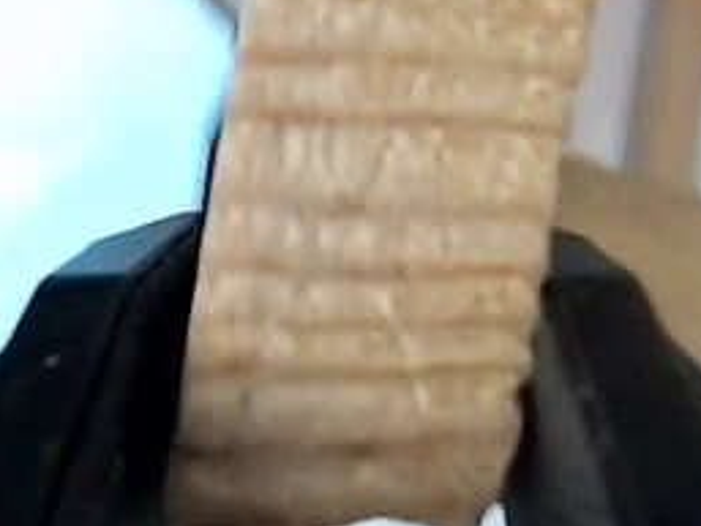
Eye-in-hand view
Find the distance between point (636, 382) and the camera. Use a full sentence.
From where the picture was taken, point (636, 382) is about 6.3 centimetres away.
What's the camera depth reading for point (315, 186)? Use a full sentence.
Measured from the camera, point (315, 186) is 7.1 centimetres away.
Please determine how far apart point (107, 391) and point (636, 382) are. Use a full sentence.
A string stretched from point (107, 391) to point (636, 382) would measure 4.0 centimetres.
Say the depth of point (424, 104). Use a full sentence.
From where the picture was taken, point (424, 104) is about 7.3 centimetres away.
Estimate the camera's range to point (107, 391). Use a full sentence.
Point (107, 391) sits 6.4 centimetres from the camera.
